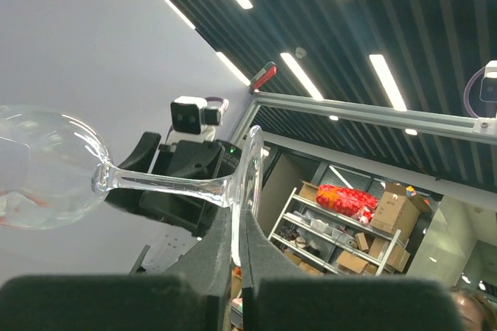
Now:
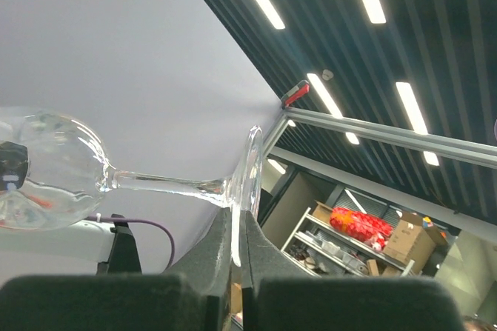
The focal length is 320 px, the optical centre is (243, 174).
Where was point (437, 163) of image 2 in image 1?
[415, 134]
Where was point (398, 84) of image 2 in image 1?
[371, 57]
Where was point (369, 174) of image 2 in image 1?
[351, 149]
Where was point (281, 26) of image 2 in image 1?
[249, 5]
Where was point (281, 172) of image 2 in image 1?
[265, 154]
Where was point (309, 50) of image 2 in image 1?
[280, 29]
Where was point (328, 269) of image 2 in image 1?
[319, 247]
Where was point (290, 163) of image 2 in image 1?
[272, 144]
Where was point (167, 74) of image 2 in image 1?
[122, 69]
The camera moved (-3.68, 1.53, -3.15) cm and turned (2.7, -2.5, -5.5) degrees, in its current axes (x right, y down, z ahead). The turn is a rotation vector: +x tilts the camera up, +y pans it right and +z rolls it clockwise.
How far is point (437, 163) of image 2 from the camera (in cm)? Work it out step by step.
Match in image 1: (415, 134)
Lens distortion: small
Without the rotation = (415, 134) rotated by (-2.7, 2.5, 5.5) degrees = (435, 166)
Parallax in y = 166 - 163 = 3 px, too small to triangulate
Depth by eye ~ 369.2 cm
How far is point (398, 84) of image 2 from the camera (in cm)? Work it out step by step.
Match in image 1: (371, 57)
Lens distortion: small
Without the rotation = (371, 57) rotated by (-2.7, 2.5, 5.5) degrees = (395, 85)
Parallax in x = 395 - 398 = -3 px, too small to triangulate
Depth by eye ~ 268.6 cm
